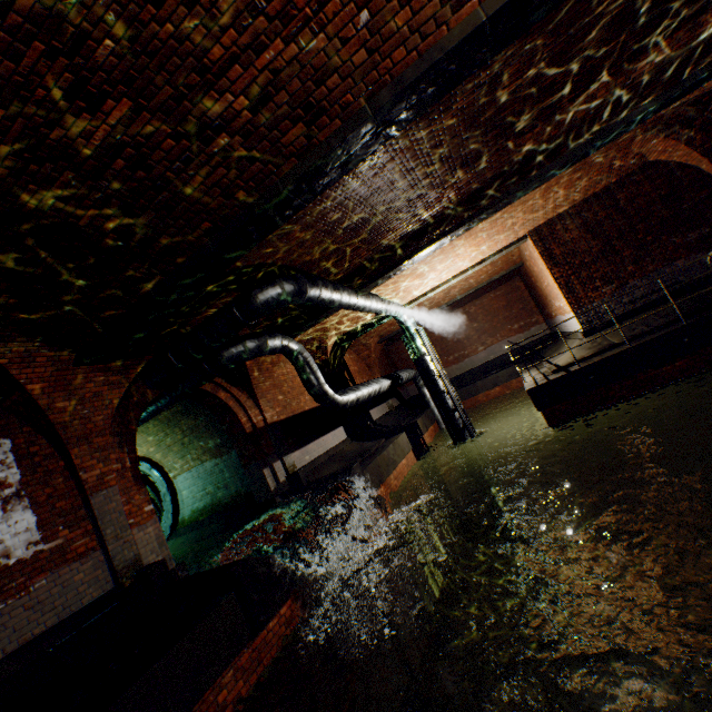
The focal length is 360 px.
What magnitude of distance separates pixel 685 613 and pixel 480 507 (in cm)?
854

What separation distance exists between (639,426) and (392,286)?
793 cm

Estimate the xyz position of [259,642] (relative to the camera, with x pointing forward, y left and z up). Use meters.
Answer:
(5.27, 1.43, -4.24)

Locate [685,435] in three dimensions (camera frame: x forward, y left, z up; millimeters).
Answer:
(8883, -8230, -1985)

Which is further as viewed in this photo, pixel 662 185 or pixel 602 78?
pixel 662 185

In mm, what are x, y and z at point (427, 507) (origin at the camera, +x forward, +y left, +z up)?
(12492, -2518, -5329)

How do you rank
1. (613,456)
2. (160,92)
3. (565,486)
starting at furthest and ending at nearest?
(565,486) → (613,456) → (160,92)

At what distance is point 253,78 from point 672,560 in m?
12.2

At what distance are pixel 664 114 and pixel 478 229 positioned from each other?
4770 mm

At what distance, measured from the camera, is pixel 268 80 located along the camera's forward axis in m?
3.22

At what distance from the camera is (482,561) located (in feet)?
39.1

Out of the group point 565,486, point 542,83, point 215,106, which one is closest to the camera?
point 215,106

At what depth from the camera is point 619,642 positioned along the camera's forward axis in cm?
753

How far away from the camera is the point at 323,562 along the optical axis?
737 centimetres

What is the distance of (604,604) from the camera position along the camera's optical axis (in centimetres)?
837

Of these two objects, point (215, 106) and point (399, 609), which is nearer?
point (215, 106)

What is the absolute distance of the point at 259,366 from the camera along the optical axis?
10.7 meters

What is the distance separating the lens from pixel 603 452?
9.59 m

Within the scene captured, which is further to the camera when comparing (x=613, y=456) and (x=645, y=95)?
(x=613, y=456)

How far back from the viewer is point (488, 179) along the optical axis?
284 inches

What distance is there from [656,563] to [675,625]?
1.52m

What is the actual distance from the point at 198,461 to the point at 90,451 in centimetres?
586

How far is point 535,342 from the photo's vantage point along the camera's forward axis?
20.9 metres
